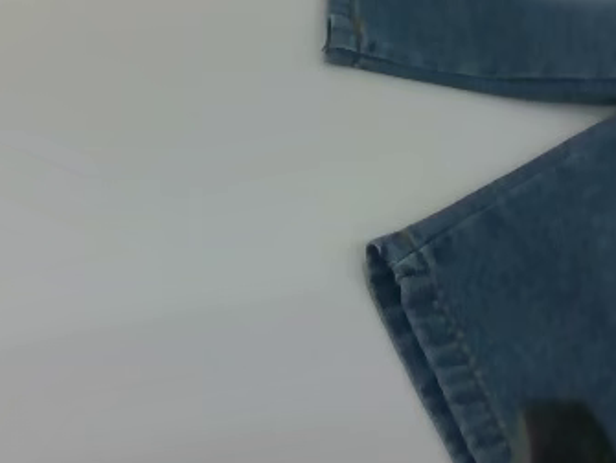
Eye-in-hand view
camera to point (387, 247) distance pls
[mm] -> Maybe 509 millimeters.
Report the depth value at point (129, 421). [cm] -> Its depth is about 46.5 centimeters.
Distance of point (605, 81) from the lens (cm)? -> I'd say 56.3 centimeters.
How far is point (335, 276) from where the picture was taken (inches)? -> About 20.0 inches from the camera.
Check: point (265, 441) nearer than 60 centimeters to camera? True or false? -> true
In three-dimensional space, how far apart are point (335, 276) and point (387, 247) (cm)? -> Roughly 2.7 centimeters.
